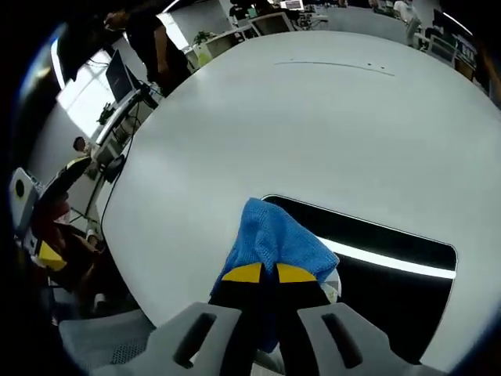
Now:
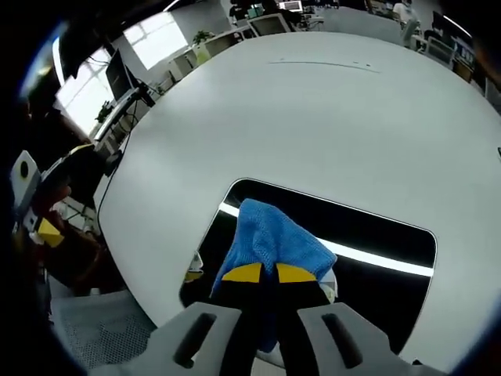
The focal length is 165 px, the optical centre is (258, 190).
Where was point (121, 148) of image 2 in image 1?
[124, 152]
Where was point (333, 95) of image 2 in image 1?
[345, 97]
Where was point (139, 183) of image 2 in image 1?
[144, 190]
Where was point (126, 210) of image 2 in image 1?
[130, 219]
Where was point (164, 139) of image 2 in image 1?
[168, 143]
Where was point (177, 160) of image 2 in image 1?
[183, 166]
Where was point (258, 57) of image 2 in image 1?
[262, 57]
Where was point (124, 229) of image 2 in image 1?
[130, 239]
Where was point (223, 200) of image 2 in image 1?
hidden
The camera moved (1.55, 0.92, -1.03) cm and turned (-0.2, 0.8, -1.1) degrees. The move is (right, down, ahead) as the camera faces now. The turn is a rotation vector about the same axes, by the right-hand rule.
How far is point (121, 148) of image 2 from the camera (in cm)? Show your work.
In image 1: (124, 152)
Lens distortion: too large to triangulate
Depth by eye ≈ 43.7 cm
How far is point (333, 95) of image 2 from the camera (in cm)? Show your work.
In image 1: (345, 97)
Lens distortion: too large to triangulate
Depth by eye ≈ 21.7 cm
